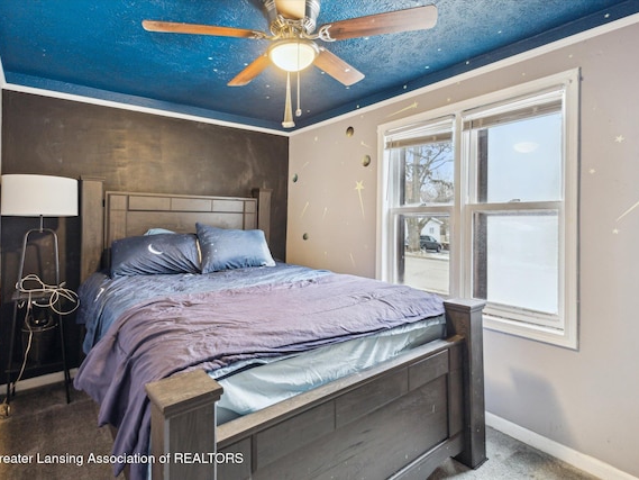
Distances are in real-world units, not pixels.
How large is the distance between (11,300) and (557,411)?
363 centimetres

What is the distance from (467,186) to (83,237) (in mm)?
2901

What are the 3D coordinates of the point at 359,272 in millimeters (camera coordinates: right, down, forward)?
(359, 292, 3192)

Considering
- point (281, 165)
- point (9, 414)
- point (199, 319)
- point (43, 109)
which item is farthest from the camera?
point (281, 165)

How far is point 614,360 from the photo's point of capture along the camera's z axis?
1787mm

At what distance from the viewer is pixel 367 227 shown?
3.12m

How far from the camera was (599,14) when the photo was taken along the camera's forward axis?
1844 mm

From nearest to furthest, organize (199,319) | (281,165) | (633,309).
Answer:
1. (199,319)
2. (633,309)
3. (281,165)

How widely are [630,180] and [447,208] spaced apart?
1.02 meters

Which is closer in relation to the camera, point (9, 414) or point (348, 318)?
point (348, 318)

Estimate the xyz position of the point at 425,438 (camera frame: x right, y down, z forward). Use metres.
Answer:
(0.48, 0.90, 1.62)

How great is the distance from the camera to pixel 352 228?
3.27 metres

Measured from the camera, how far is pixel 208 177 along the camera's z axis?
3.46 metres

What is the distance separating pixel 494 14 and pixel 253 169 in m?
2.52

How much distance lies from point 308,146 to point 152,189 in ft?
5.29

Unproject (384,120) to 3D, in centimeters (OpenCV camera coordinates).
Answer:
(54, -99, 296)

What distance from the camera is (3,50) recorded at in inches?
85.8

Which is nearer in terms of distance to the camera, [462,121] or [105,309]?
[105,309]

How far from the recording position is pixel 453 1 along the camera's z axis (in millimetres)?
1779

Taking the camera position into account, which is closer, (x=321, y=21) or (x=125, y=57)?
(x=321, y=21)

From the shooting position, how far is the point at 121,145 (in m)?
2.99

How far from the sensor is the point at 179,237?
2.84 m

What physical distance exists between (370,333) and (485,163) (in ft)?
5.14
